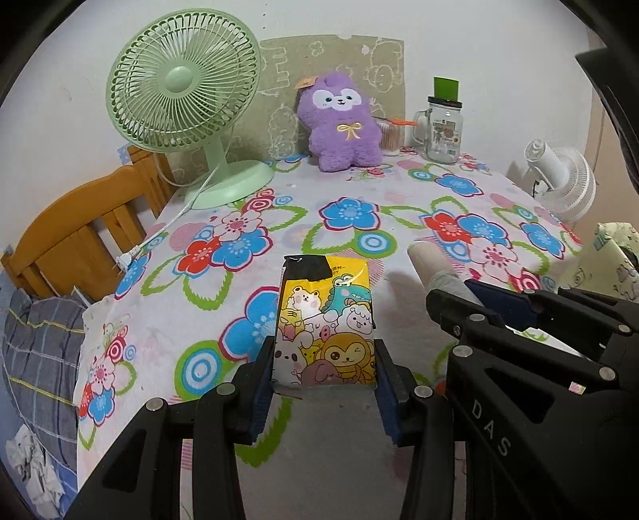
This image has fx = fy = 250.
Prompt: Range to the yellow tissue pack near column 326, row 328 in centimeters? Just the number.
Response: 11.0

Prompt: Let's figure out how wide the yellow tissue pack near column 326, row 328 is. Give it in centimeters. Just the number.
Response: 4.6

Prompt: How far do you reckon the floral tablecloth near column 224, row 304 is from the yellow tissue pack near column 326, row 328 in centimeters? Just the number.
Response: 13.7

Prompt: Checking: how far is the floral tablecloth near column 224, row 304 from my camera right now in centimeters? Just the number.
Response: 21.2

